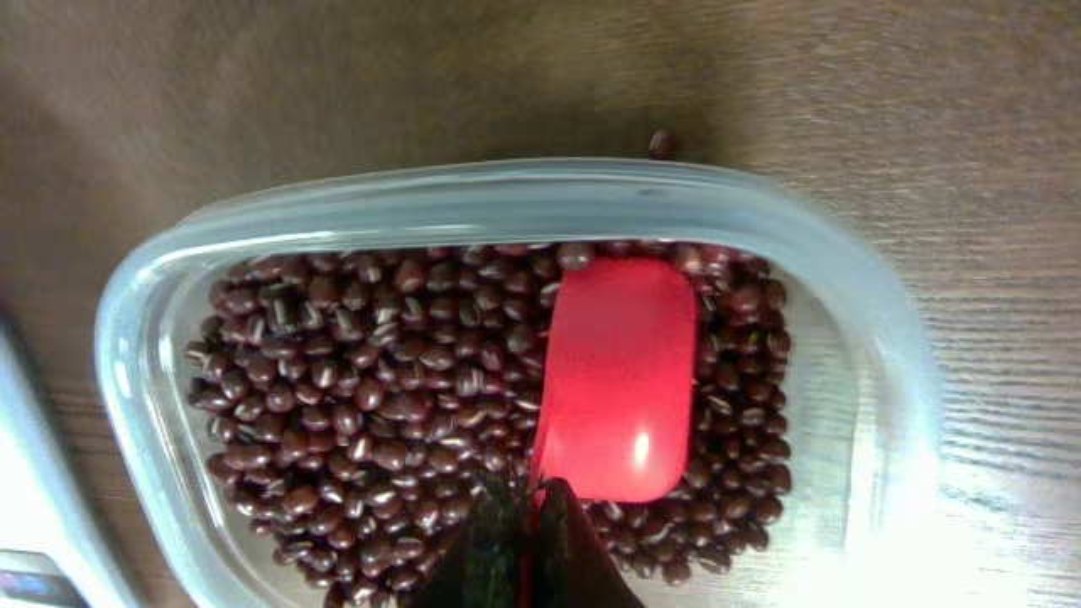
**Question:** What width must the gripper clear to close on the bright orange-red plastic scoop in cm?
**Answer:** It measures about 3.0 centimetres.

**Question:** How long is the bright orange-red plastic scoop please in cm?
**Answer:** Roughly 5.0 centimetres.

